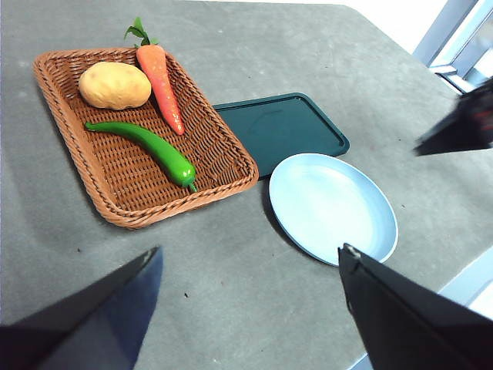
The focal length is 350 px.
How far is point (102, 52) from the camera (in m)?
0.491
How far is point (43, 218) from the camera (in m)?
0.383
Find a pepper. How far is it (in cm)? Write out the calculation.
Pixel: (145, 142)
Endpoints: (105, 121), (195, 177)
Size in the image = √((195 - 105)² + (177 - 121)²) = 106 px
Actual size ≈ 14.3 cm
Depth = focal length · actual size / size in the image = 350 · 14.3 / 106 = 47.2 cm
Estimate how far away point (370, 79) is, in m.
0.847
